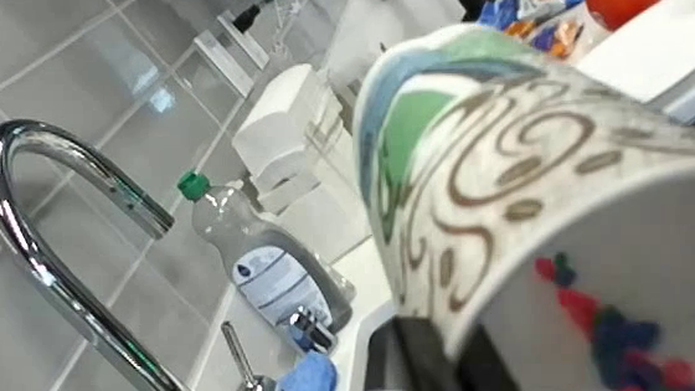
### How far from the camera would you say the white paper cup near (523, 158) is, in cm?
16.1 cm.

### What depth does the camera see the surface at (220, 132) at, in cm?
127.2 cm.

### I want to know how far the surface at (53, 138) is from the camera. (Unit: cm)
80.1 cm.

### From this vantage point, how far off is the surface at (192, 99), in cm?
125.7 cm.

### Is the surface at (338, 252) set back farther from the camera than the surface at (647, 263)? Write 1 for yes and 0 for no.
1

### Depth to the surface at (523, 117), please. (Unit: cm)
17.3 cm.

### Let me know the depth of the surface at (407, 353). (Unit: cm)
15.2 cm.

